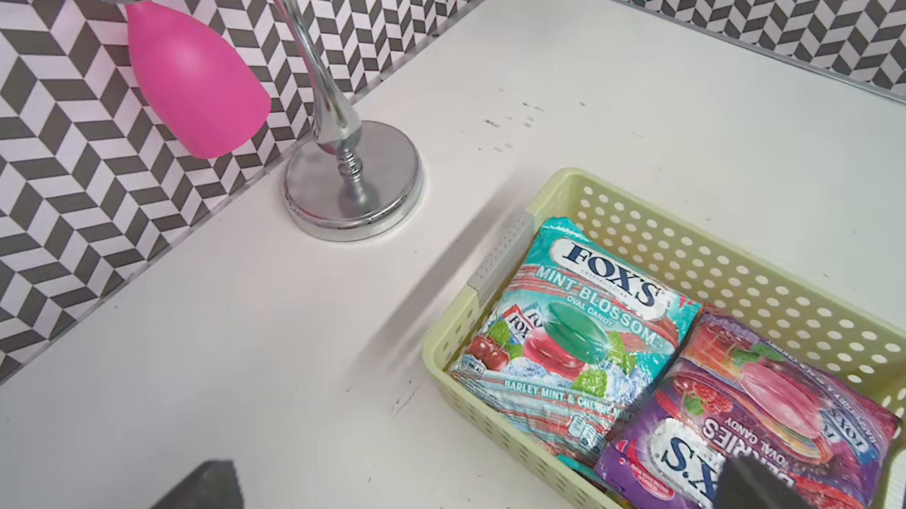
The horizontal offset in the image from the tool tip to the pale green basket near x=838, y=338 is 281 millimetres right.
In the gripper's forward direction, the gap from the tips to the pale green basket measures 217 millimetres.
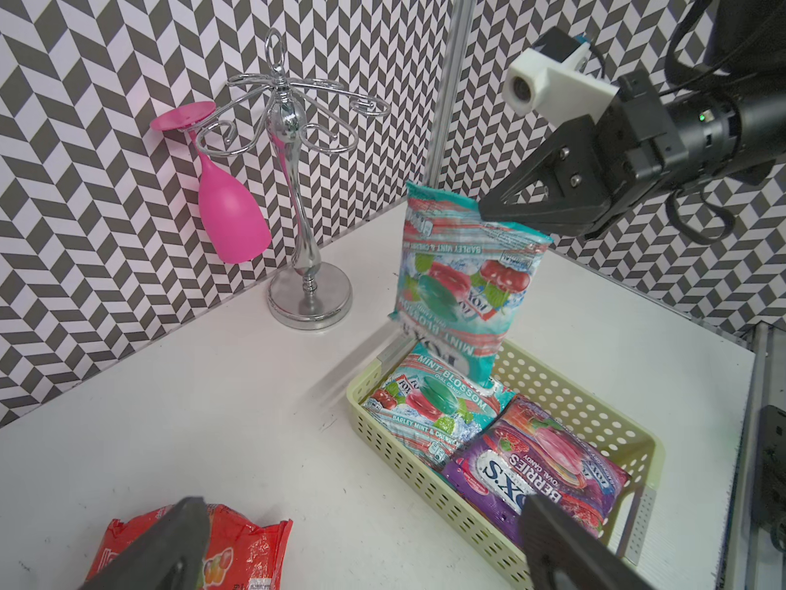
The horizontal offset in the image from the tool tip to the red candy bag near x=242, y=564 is 95 millimetres left.
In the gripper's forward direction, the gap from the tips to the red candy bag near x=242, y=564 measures 111 millimetres.
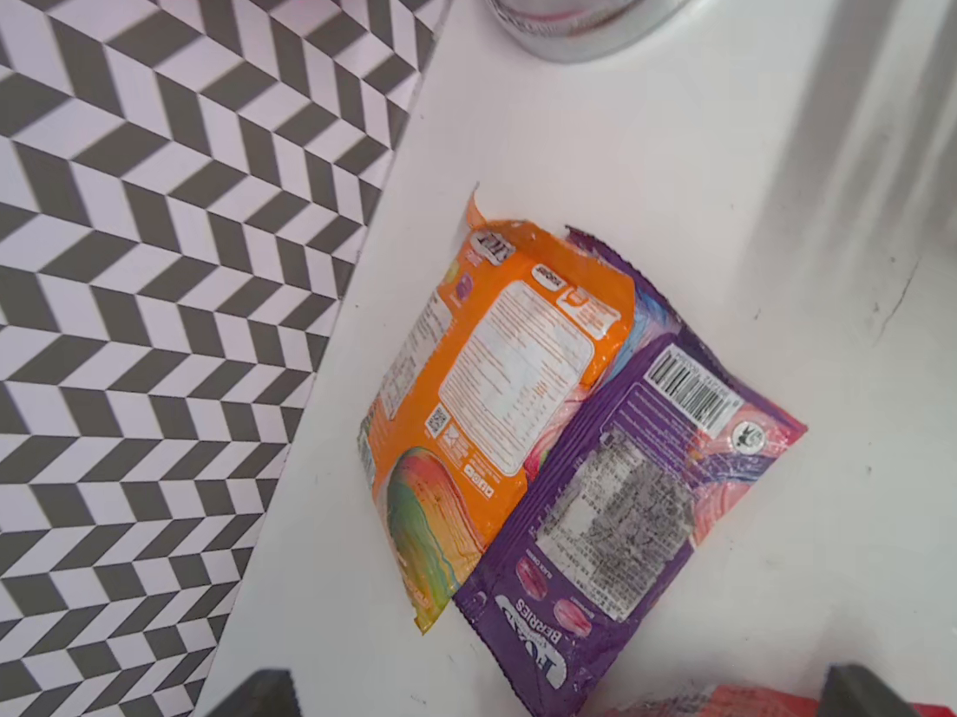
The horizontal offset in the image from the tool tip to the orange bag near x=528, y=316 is 2 millimetres right.
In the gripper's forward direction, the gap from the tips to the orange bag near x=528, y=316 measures 160 millimetres.
